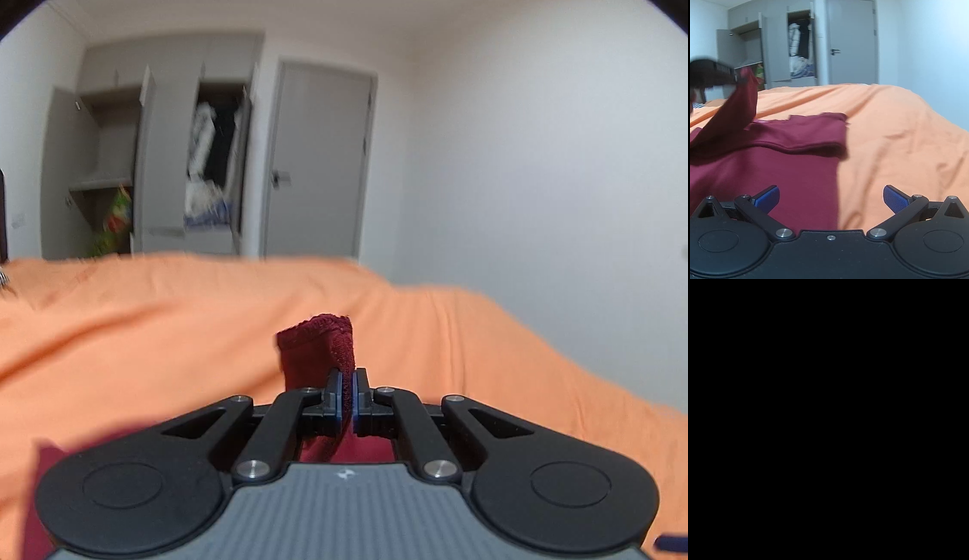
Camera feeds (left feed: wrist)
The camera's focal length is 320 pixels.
> How far away does the spot at [337, 66] sit from the point where this was shot?
A. 8 ft
B. 19 ft
C. 12 ft
D. 30 ft
A. 8 ft
> Along the viewing direction, how far away is the spot at [164, 199]?
A. 7 ft
B. 4 ft
A. 7 ft
> Which is the closer of the two, the spot at [121, 208] or the spot at [391, 242]?
A. the spot at [391, 242]
B. the spot at [121, 208]
B. the spot at [121, 208]
